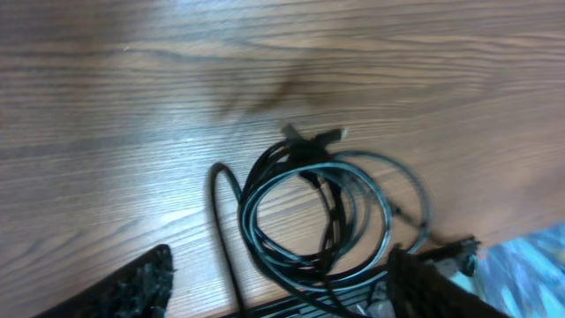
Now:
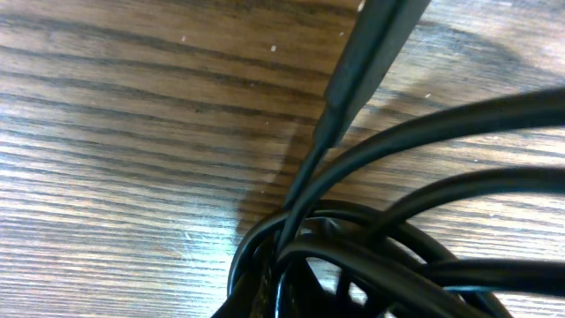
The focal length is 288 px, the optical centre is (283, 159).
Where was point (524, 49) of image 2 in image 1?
[181, 51]
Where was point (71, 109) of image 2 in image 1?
[38, 95]
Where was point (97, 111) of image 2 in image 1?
[48, 94]
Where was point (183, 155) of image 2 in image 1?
[85, 105]
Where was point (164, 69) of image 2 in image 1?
[70, 76]
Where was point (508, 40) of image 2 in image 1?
[174, 49]
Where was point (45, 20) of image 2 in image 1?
[26, 67]
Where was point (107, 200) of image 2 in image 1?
[58, 130]
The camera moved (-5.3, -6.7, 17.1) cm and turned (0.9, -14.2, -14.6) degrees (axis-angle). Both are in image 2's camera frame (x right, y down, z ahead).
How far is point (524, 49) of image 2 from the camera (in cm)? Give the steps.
Same point in image 1: (181, 51)
Lens distortion: small
Corrected for the turn = (181, 51) rotated by (-0.9, 14.2, 14.6) degrees = (284, 48)
Disparity in x = 284 - 524 = -240 px
Pixels from centre = 284 - 283 = 1 px
Depth = (focal length × move right - pixels from centre × move ahead) / disparity = (288 × (-5.3) - 1 × 17.1) / (-240) = (-1526.4 - 17.1) / (-240) = -1543.5 / (-240) = 6.4 cm
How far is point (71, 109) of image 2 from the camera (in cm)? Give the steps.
Same point in image 1: (38, 95)
Lens distortion: small
Corrected for the turn = (38, 95) rotated by (-0.9, 14.2, 14.6) degrees = (160, 66)
Disparity in x = 160 - 71 = 89 px
Pixels from centre = 160 - 283 = -123 px
Depth = (focal length × move right - pixels from centre × move ahead) / disparity = (288 × (-5.3) - (-123) × 17.1) / 89 = (-1526.4 - (-2103.3)) / 89 = 576.9 / 89 = 6.5 cm
